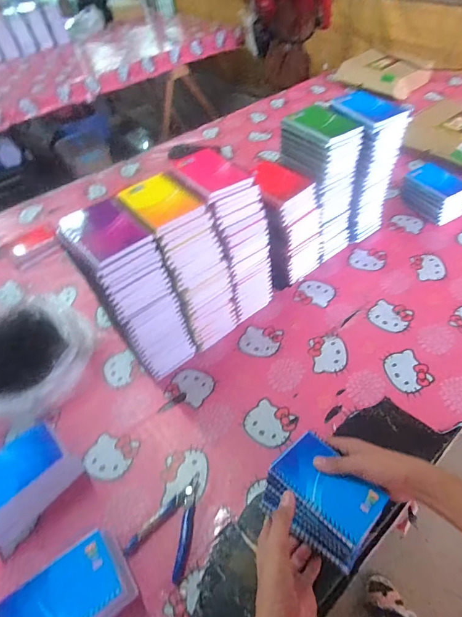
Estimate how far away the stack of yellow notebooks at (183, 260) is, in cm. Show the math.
Edge pixels: (149, 177), (230, 331)
Real span parallel to the image plane ≈ 30.7 cm
Span in the image = √((230 − 149)² + (331 − 177)²) = 174 px
Focal length ≈ 380 px
Distance from the camera = focal length × real span / span in the image = 380 × 30.7 / 174 = 67.0 cm
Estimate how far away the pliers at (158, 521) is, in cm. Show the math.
Edge pixels: (196, 477), (175, 585)
Real span parallel to the image plane ≈ 15.4 cm
Span in the image = √((196 − 175)² + (585 − 477)²) = 110 px
Distance from the camera = focal length × real span / span in the image = 380 × 15.4 / 110 = 53.2 cm
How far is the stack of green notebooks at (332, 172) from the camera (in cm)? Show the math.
Edge pixels: (340, 114), (320, 262)
Real span parallel to the image plane ≈ 31.9 cm
Span in the image = √((340 − 320)² + (262 − 114)²) = 149 px
Distance from the camera = focal length × real span / span in the image = 380 × 31.9 / 149 = 81.4 cm
